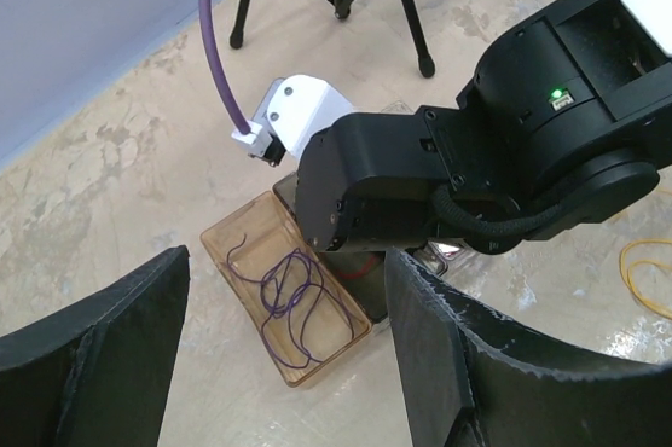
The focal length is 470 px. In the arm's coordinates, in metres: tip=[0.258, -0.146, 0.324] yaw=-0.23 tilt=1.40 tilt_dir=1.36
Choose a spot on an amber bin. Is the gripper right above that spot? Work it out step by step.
Amber bin: at (270, 228)
Where the gripper would land: (354, 394)
Gap right in the picture ~ -0.079 m
Gap up in the picture ~ 0.163 m
Picture right, in the arm's axes = (cos(yaw), sin(yaw)) = (cos(-0.23), sin(-0.23)) = (0.974, -0.228)
Picture up, in the arm's axes = (-sin(yaw), cos(yaw)) = (0.228, 0.974)
Move = gap right * picture right + gap up * picture up = -0.079 * (0.974, -0.228) + 0.163 * (0.228, 0.974) = (-0.040, 0.177) m
New position = tip + move = (0.258, -0.146) + (-0.040, 0.177) = (0.218, 0.031) m
Distance to move = sqrt((-0.040)**2 + 0.177**2) = 0.181 m
Lined up (within 0.02 m)? 0.181 >= 0.02, so no
